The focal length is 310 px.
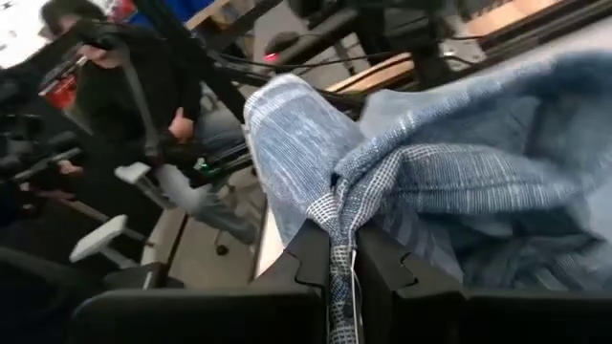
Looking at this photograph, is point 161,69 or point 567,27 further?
point 161,69

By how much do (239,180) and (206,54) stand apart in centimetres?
158.3

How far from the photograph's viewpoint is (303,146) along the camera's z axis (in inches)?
4.39

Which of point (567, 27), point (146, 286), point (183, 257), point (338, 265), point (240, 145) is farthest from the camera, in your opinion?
point (183, 257)

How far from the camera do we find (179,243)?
2.325 meters

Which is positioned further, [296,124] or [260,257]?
[260,257]

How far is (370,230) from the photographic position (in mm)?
88

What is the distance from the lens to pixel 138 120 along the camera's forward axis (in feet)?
4.757

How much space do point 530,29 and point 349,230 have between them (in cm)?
61.6

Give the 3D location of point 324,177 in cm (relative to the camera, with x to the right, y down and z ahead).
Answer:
(0.5, 0.1, 10.3)

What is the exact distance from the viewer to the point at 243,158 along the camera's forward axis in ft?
2.451

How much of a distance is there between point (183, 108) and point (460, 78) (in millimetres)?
1265

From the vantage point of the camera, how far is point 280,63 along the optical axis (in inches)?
34.69

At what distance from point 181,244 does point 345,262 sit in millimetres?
2467

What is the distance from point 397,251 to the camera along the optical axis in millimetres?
74

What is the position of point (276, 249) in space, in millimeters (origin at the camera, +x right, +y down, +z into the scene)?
(-55, 130, 527)

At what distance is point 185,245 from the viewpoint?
2.268 m
